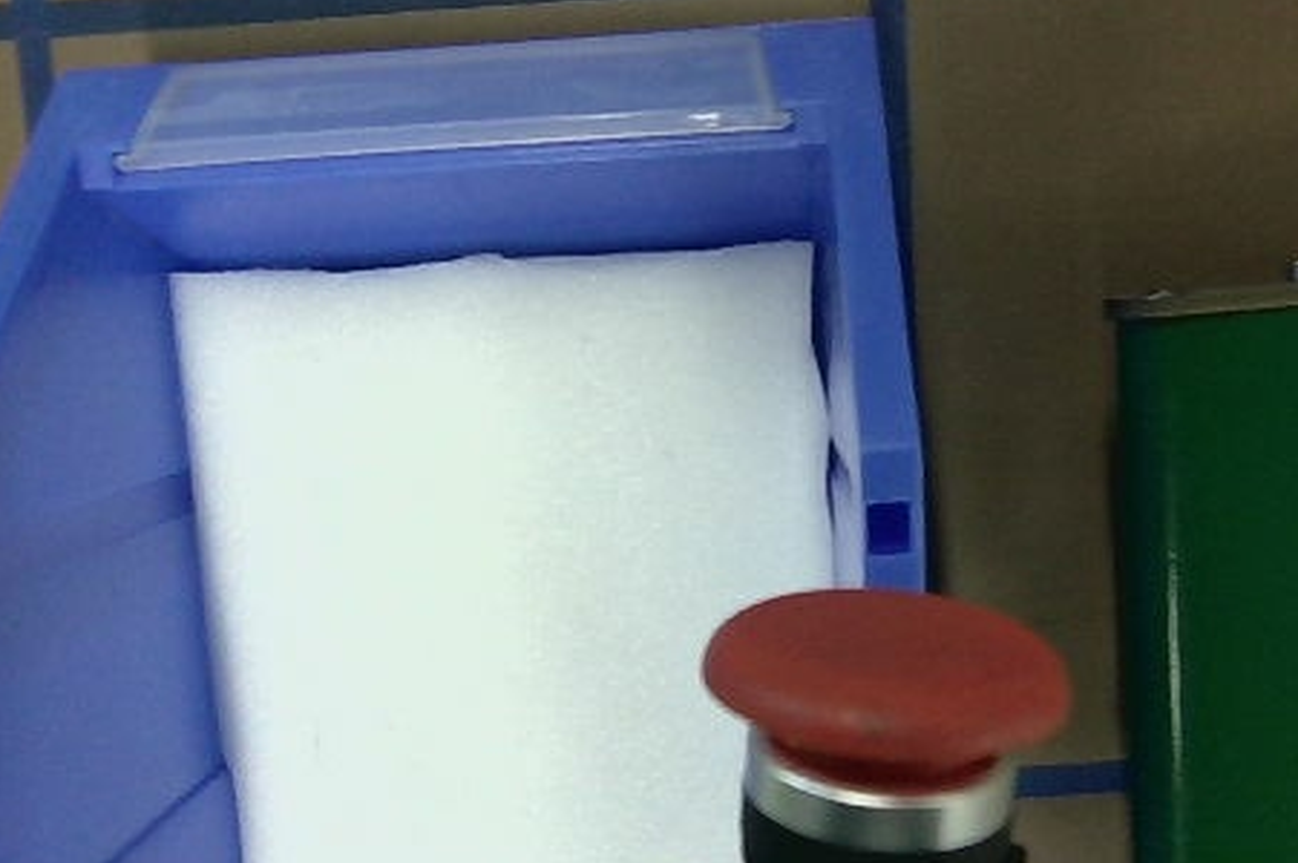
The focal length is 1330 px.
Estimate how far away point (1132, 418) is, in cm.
32.2
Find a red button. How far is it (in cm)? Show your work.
Position in the image: (913, 686)
Edge pixels: (709, 686), (1069, 686)
Size in the image = 1069 - 709 = 360 px
Physical size ≈ 3.7 cm
Distance from the camera = focal length × physical size / size in the image = 1330 × 3.7 / 360 = 13.7 cm
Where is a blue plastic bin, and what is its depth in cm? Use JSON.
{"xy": [30, 507], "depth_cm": 29.0}
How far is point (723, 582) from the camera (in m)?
0.362
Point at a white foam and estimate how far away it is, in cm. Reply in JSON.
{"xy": [499, 478], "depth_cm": 35.9}
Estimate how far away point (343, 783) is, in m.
0.372
